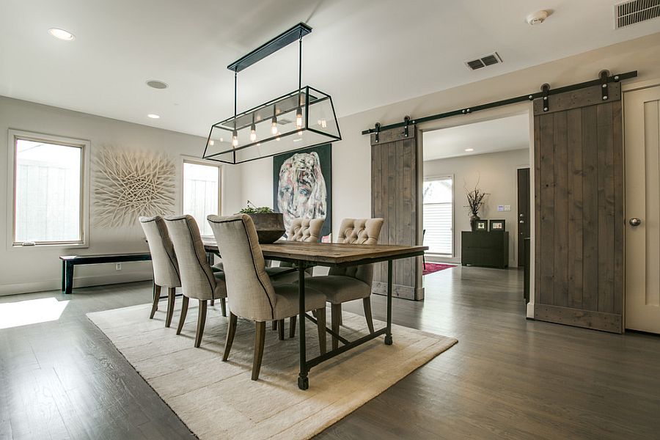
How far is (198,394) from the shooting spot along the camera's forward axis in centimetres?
186

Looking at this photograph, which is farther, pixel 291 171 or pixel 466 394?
pixel 291 171

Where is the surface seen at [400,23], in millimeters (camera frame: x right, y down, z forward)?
(562, -1579, 2688)

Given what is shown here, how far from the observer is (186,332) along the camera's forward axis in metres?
2.93

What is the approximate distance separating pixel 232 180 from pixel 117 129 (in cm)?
222

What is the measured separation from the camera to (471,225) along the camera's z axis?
307 inches

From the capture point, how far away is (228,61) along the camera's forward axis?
3.38 meters

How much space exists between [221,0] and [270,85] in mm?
1524

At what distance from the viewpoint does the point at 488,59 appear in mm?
3277

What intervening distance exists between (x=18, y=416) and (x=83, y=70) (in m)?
3.39

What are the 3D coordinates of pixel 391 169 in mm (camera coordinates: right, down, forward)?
(819, -682, 4484)

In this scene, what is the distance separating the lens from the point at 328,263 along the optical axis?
1.81 meters

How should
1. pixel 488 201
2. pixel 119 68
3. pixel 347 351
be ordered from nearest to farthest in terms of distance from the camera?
pixel 347 351 < pixel 119 68 < pixel 488 201

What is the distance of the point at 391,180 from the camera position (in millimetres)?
4477

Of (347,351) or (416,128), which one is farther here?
(416,128)

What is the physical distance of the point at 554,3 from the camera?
2420 millimetres

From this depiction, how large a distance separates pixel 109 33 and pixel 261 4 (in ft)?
4.68

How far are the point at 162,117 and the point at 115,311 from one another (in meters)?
3.11

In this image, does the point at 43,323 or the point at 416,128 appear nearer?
the point at 43,323

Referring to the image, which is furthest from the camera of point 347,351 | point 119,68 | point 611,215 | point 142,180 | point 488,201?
point 488,201

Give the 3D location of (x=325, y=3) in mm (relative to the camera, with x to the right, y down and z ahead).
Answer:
(-29, -1570, 2428)

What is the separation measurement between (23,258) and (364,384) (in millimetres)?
5120

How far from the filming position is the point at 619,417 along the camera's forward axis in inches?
64.2
